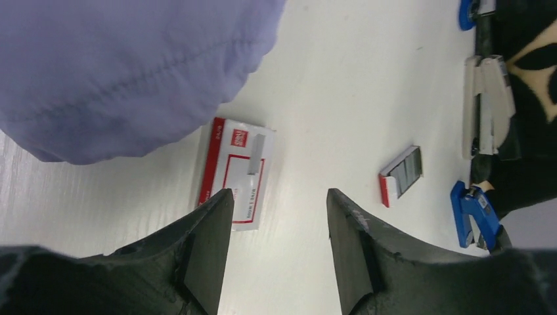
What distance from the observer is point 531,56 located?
1.189ft

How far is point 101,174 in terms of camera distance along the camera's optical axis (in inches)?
5.35

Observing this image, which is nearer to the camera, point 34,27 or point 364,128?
point 34,27

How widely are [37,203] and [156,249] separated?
0.086 m

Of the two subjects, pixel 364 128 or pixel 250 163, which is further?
pixel 364 128

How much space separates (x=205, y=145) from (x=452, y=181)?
0.397 m

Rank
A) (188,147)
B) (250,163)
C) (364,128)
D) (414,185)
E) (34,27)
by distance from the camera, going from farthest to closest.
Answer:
(414,185) > (364,128) > (250,163) > (188,147) > (34,27)

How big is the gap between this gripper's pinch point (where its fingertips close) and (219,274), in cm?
5.1

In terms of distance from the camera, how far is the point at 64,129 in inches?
3.18

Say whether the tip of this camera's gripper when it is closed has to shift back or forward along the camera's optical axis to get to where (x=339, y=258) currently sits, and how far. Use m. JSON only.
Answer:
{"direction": "back", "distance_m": 0.037}

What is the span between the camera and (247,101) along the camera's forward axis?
182 millimetres

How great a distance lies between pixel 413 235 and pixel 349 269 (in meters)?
0.317

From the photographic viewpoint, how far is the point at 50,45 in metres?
0.070

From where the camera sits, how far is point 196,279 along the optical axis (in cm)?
8.3

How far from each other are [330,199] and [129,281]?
0.096 m

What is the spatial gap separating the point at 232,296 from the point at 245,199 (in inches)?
2.86

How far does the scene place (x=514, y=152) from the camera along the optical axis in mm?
382

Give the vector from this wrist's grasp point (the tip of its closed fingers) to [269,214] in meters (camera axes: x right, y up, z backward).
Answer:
(-0.008, -0.023, -0.062)

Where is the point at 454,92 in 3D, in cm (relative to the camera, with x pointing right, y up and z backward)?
(22.7, 8.8, -37.3)

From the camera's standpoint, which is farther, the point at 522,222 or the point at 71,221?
the point at 522,222

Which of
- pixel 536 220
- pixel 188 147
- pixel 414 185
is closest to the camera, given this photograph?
pixel 188 147

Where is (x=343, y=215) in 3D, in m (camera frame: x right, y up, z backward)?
(0.022, -0.021, -0.105)

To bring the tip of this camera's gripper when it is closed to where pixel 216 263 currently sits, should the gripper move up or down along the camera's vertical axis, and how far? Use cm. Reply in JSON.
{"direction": "down", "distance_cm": 2.1}

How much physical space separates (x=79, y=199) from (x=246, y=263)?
11.7cm

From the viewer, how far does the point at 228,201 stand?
131 millimetres

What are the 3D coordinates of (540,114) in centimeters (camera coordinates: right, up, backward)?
(34.5, 5.9, -37.6)

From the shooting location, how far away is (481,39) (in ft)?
1.258
